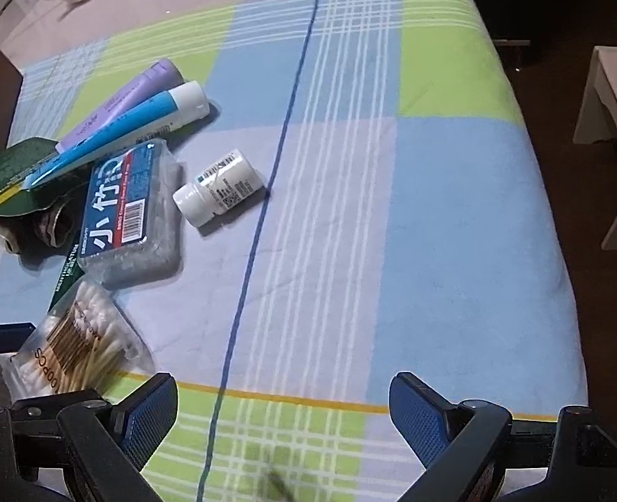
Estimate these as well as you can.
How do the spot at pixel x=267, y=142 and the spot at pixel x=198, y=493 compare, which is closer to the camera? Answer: spot at pixel x=198, y=493
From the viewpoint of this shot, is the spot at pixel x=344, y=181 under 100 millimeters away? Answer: no
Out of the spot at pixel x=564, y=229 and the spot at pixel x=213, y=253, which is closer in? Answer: spot at pixel x=213, y=253
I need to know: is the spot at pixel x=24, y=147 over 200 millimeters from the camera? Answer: yes
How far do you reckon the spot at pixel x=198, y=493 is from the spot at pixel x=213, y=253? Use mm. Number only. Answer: 133
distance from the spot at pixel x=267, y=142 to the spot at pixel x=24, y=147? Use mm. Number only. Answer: 213
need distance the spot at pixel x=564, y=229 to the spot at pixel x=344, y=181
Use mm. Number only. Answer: 912
